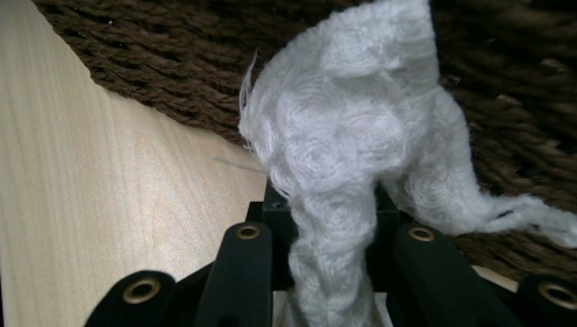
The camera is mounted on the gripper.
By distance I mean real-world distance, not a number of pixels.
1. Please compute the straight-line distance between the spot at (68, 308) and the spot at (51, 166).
7 cm.
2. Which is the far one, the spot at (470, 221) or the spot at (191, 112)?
The spot at (191, 112).
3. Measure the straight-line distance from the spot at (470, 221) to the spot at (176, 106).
13 cm.
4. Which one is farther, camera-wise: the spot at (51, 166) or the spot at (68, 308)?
The spot at (51, 166).
